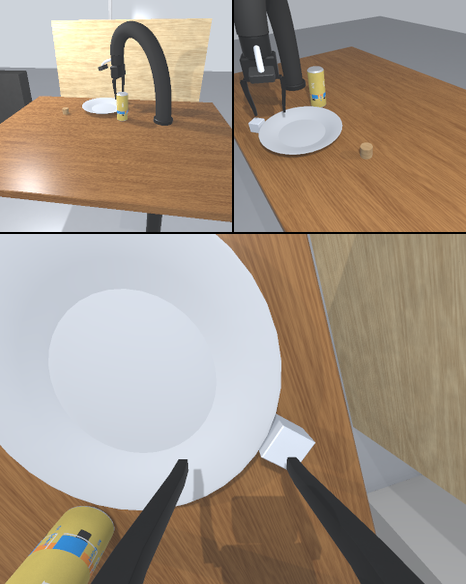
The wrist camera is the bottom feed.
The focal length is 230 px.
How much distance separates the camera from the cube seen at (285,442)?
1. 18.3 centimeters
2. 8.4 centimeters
1.
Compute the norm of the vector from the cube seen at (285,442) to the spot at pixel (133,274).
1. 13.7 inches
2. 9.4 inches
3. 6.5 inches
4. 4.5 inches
3.
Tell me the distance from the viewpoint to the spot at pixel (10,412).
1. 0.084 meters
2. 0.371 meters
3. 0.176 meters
3.
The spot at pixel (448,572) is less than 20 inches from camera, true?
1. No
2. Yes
1.
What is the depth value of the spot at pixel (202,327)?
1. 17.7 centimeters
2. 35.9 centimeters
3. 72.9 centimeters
1.
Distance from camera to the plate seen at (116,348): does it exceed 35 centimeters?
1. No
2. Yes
1.
